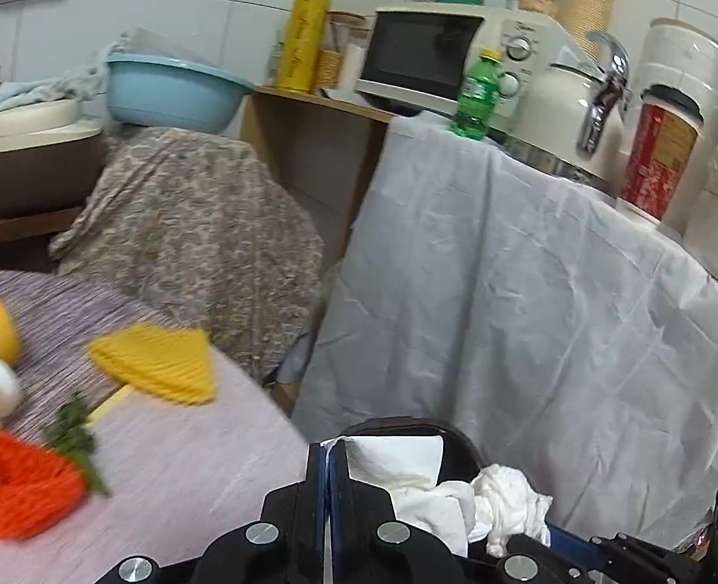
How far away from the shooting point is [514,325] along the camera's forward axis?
504 millimetres

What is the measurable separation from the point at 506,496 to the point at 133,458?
24.1 centimetres

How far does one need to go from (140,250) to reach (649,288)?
0.796 metres

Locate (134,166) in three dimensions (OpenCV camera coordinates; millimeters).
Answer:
(-383, -233, 614)

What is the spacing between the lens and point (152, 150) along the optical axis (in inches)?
24.75

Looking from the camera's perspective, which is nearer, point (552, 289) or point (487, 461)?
point (552, 289)

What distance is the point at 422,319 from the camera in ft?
2.078

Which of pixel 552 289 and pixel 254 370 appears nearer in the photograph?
pixel 552 289

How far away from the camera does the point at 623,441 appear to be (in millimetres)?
379

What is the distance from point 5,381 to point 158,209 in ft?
1.738

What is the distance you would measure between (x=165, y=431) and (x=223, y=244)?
0.577 meters

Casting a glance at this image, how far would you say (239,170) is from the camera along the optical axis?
75.2 cm

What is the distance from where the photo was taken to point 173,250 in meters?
0.724

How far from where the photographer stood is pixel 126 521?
0.186 metres

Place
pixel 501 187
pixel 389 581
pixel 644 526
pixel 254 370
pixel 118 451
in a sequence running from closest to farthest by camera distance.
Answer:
pixel 389 581
pixel 118 451
pixel 644 526
pixel 501 187
pixel 254 370

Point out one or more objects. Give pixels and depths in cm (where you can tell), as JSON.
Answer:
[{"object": "patterned cloth", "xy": [187, 230], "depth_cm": 72.3}, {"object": "yellow foam net", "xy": [160, 359]}, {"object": "tissue", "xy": [405, 468], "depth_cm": 14.8}, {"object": "white sheet", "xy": [525, 276], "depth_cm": 50.0}, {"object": "orange foam fruit net", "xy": [15, 488]}]

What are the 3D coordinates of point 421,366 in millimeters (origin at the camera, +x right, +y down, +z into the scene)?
(102, 118, 646)

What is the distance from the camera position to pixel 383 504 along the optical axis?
8.8 cm
